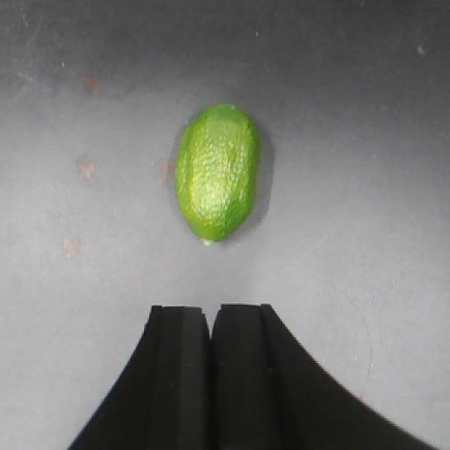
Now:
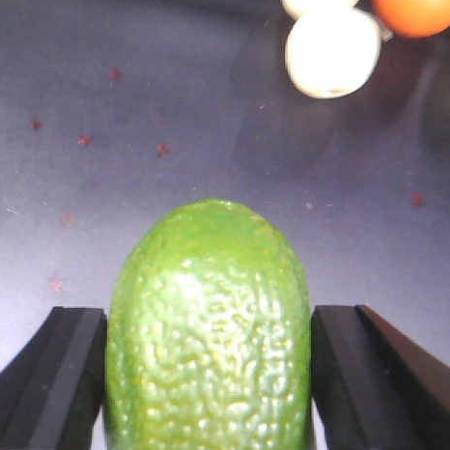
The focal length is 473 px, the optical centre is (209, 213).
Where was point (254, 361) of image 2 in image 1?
moved
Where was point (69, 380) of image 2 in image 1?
on the gripper
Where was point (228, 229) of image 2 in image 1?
moved
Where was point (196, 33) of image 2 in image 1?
out of view
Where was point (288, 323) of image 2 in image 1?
moved
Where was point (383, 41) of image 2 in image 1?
out of view
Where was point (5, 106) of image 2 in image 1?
out of view
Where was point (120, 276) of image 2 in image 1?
moved
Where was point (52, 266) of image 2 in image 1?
[80, 145]
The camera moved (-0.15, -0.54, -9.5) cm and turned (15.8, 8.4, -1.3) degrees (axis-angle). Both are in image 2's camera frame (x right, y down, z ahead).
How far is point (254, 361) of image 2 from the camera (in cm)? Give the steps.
Same point in image 1: it moved, so can't triangulate
Depth by eye ~ 9.5 cm
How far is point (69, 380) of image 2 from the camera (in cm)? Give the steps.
Same point in image 1: it moves with the camera, so can't triangulate
Depth by eye ~ 8.9 cm
